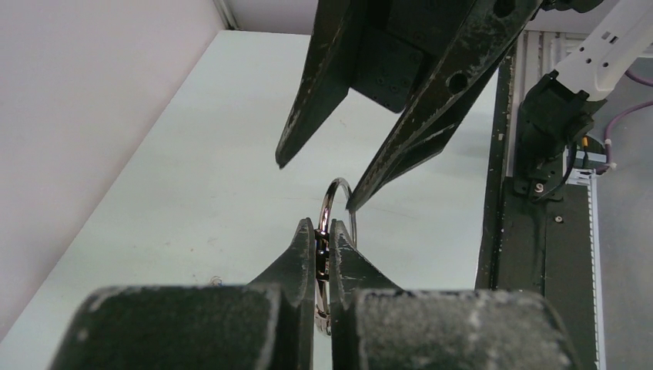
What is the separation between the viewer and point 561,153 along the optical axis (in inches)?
21.04

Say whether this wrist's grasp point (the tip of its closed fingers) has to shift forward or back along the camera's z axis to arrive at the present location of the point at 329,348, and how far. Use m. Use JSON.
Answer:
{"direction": "forward", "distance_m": 0.314}

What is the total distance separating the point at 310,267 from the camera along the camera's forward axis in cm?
9.1

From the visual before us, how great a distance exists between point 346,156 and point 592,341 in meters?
0.442

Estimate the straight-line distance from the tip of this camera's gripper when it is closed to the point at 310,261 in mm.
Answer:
54

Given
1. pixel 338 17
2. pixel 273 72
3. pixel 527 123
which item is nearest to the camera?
pixel 338 17

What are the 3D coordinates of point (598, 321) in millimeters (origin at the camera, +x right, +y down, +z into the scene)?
(348, 176, 423)

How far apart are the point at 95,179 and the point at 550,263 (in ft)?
2.642

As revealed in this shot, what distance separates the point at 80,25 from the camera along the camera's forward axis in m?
0.571

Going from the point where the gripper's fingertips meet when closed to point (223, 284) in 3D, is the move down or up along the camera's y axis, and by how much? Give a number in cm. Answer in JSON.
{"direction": "down", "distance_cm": 13.9}

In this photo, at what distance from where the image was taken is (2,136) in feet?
1.639

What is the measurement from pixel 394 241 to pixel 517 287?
0.181 m

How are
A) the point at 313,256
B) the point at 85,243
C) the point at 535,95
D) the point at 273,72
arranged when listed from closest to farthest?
1. the point at 313,256
2. the point at 535,95
3. the point at 85,243
4. the point at 273,72

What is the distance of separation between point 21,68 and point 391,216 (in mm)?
622

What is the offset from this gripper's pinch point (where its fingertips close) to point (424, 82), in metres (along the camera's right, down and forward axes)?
(0.046, -0.067, 0.005)

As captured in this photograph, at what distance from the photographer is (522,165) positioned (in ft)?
1.781

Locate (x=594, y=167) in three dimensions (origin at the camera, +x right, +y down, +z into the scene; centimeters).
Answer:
(42.6, -2.9, 52.6)

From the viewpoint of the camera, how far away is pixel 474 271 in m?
0.484

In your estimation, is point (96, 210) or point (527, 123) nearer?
point (527, 123)

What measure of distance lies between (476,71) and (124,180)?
72.2 cm

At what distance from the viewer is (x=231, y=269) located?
543 millimetres

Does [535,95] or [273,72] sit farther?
[273,72]

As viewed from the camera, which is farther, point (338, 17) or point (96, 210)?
point (96, 210)

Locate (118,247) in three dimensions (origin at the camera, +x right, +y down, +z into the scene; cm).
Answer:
(-38.2, 11.3, 59.6)

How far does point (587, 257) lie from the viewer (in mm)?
462

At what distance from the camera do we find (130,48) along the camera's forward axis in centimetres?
66.6

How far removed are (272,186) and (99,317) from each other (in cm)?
58.5
